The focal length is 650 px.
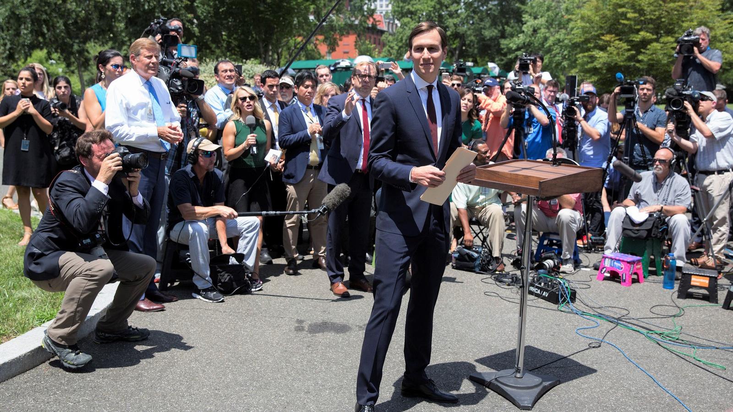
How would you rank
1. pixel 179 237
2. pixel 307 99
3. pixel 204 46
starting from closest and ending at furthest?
pixel 179 237
pixel 307 99
pixel 204 46

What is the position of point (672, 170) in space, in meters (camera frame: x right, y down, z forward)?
(3.84, -0.44, 8.20)

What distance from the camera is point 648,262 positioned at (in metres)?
7.91

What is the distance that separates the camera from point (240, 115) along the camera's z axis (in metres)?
7.41

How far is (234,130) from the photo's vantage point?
7223 mm

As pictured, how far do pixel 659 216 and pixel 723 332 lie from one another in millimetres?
2414

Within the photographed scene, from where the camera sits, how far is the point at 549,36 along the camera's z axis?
151 ft

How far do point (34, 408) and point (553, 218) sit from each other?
607cm

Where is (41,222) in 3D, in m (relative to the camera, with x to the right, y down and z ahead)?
(-2.29, 0.11, 4.58)

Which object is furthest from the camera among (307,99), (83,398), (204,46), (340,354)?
(204,46)

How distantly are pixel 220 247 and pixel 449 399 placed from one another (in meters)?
3.48

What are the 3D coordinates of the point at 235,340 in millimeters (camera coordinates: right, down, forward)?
(-1025, 1053, 5090)

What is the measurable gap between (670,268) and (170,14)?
30.1 meters

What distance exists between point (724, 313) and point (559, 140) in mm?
4607

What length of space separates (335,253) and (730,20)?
26796mm

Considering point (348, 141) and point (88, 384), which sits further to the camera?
point (348, 141)

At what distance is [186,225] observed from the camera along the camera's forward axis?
252 inches

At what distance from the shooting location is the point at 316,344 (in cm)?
504

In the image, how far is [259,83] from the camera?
11.2m

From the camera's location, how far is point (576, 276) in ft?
25.1

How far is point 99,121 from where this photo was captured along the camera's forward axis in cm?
638

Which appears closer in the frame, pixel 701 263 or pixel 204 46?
pixel 701 263
